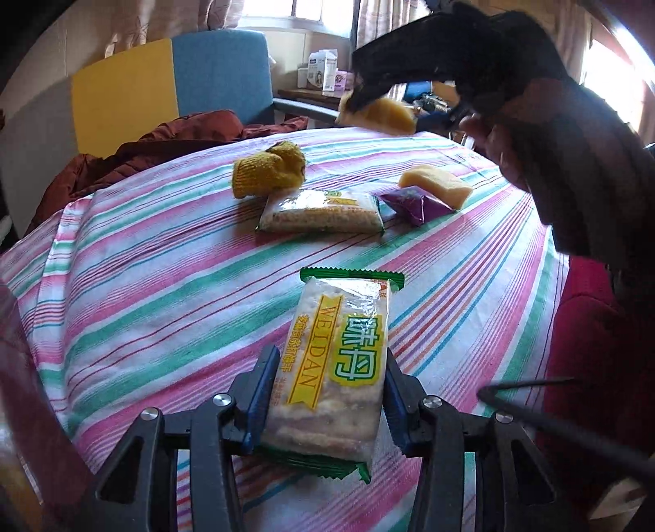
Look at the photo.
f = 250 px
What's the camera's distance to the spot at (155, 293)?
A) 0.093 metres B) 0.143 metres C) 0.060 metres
B
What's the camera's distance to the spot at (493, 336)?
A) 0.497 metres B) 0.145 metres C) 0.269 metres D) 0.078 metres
B
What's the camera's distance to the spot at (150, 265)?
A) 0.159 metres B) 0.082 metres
A
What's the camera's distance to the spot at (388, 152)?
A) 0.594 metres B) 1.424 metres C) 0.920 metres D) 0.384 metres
D
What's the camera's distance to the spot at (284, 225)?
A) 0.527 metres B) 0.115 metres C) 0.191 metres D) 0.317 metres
C
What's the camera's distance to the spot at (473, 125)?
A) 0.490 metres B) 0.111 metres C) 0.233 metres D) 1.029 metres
B
